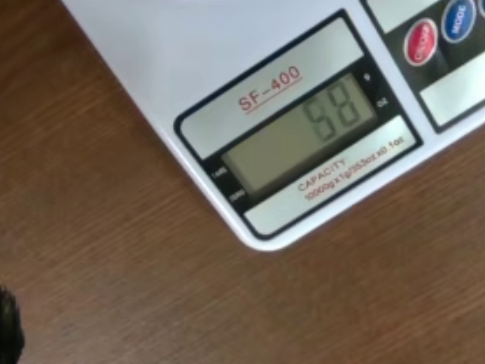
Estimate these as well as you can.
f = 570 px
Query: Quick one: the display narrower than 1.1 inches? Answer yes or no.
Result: yes
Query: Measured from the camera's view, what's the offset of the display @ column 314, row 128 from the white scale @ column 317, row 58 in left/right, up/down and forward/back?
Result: left 0.0 inches, down 0.9 inches, forward 0.3 inches
